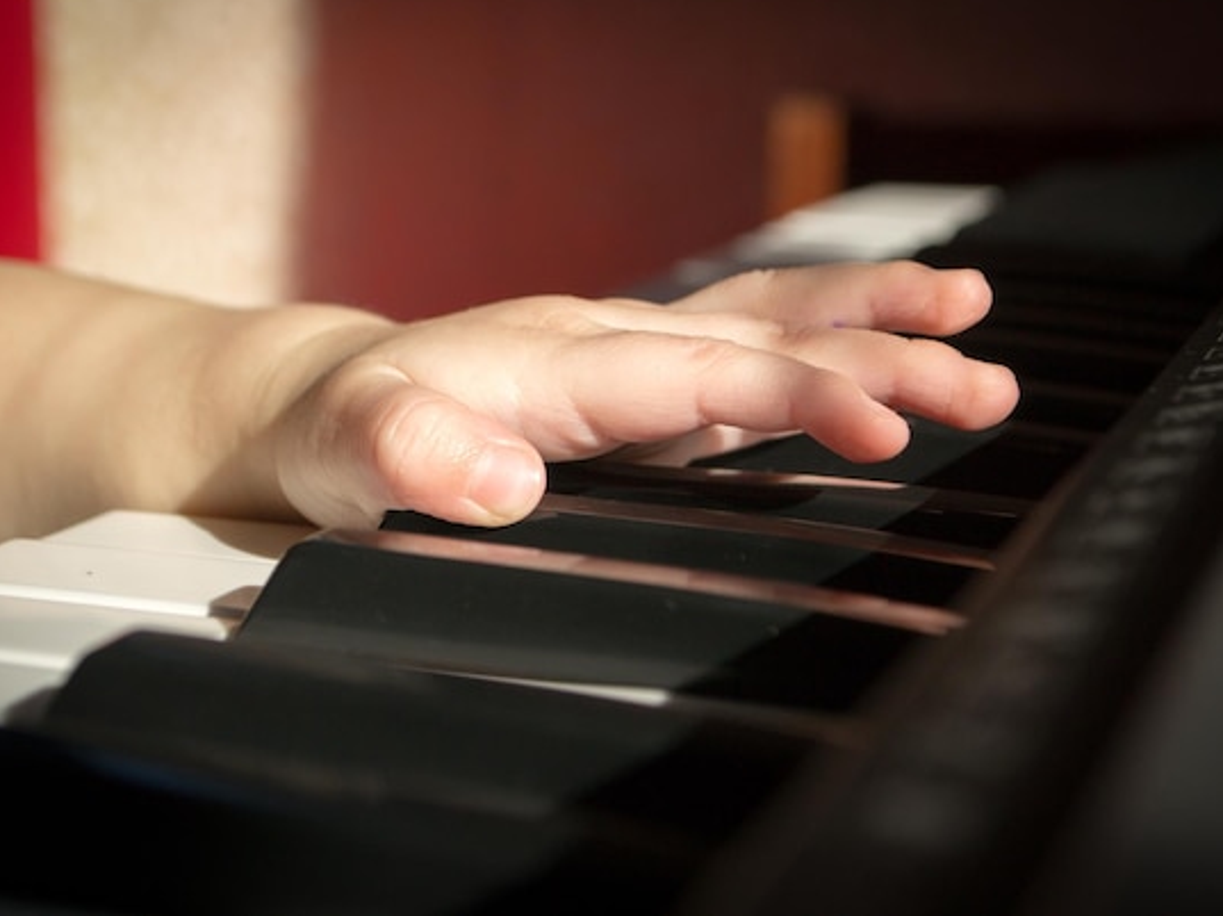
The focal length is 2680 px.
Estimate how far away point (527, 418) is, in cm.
36.1
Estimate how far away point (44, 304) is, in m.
0.458
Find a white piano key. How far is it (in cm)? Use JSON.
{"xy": [110, 577], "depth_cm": 34.5}
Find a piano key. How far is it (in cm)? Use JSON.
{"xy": [413, 737], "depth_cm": 26.6}
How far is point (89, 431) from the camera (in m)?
0.424
